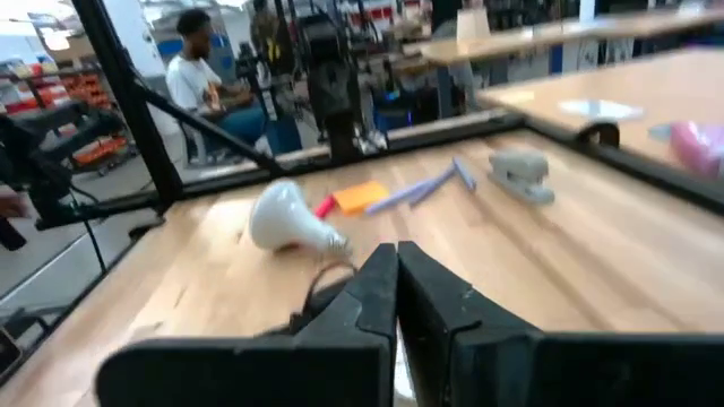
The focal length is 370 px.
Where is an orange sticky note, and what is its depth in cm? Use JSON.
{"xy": [358, 197], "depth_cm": 56.0}
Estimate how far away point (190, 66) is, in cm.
261.1
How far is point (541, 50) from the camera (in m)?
1.923
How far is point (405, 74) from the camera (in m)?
2.101
